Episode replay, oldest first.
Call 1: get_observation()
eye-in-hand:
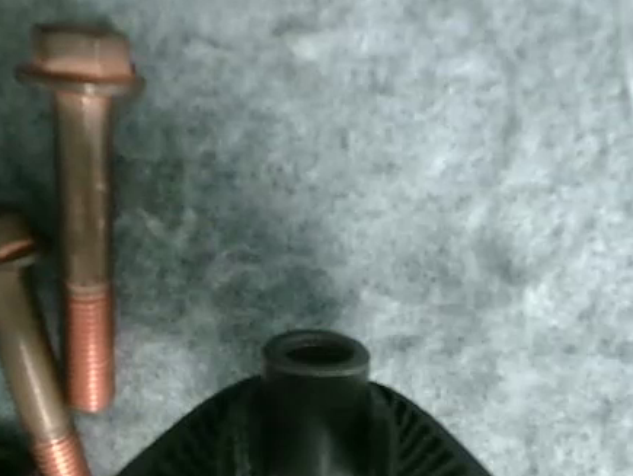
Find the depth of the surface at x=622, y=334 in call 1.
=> ~12.6 cm
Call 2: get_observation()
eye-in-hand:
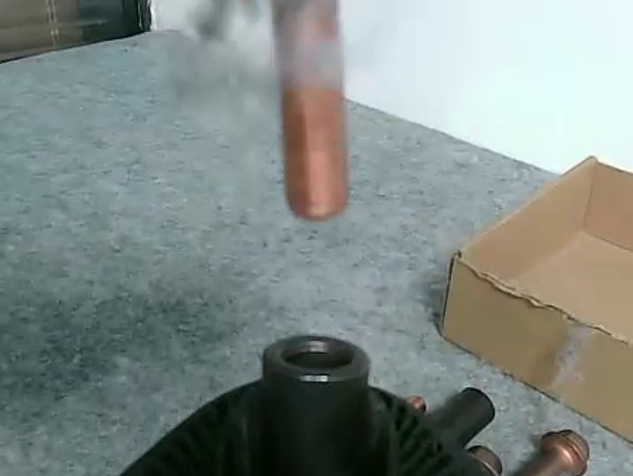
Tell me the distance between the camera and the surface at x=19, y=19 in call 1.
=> ~12.4 cm
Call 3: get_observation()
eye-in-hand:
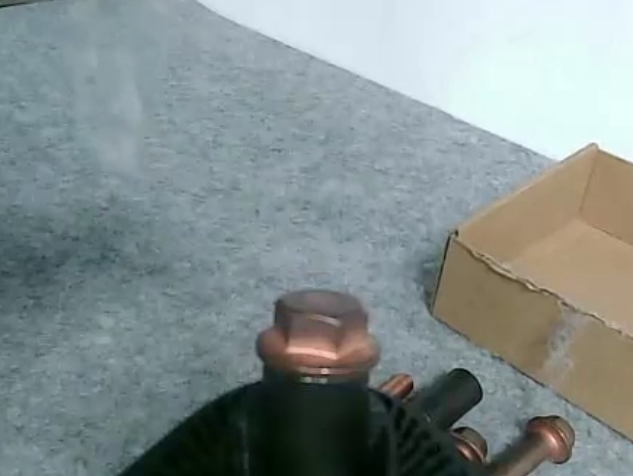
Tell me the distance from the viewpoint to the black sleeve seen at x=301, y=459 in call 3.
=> ~10.9 cm
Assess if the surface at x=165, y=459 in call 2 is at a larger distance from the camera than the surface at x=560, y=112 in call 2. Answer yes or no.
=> no
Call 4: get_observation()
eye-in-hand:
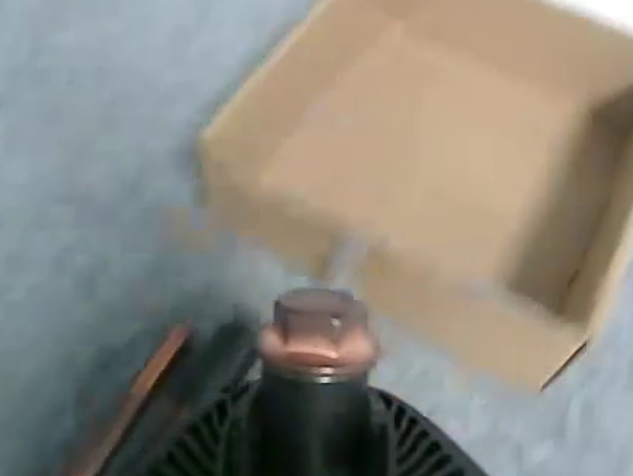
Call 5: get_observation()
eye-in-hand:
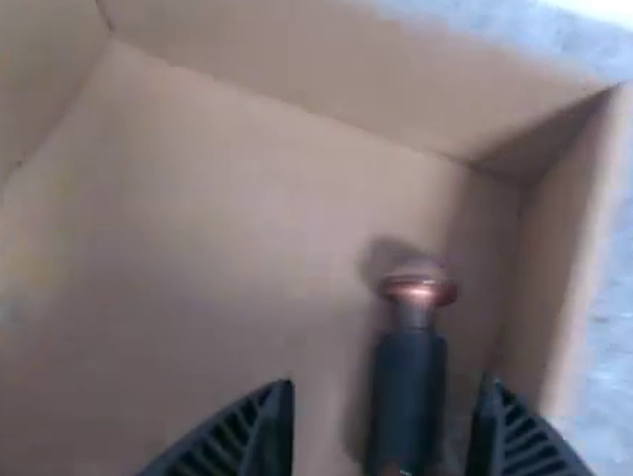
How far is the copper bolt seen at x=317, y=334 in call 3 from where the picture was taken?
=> ~10.8 cm
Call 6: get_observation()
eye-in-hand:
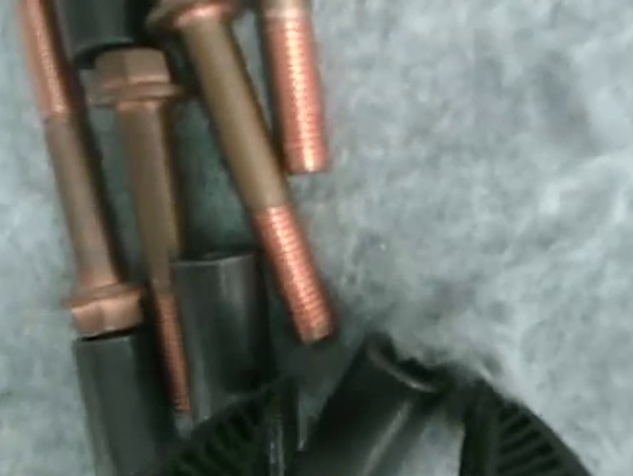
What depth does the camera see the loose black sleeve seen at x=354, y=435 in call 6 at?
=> ~11.8 cm
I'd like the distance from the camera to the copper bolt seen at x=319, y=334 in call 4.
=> ~10.8 cm
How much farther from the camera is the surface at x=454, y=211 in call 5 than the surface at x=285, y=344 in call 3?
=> 8.5 cm
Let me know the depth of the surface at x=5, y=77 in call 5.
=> ~17.1 cm
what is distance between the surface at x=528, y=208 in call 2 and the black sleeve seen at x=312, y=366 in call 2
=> ~25.4 cm
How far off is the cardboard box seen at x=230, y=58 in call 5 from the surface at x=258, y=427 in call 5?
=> ~12.2 cm
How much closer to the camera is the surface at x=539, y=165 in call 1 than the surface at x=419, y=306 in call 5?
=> 4.8 cm
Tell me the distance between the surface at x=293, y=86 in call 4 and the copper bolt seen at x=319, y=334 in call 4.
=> ~19.3 cm
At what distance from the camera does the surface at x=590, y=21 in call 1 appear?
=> ~11.4 cm
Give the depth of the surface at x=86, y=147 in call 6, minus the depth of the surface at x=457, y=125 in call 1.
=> 2.3 cm
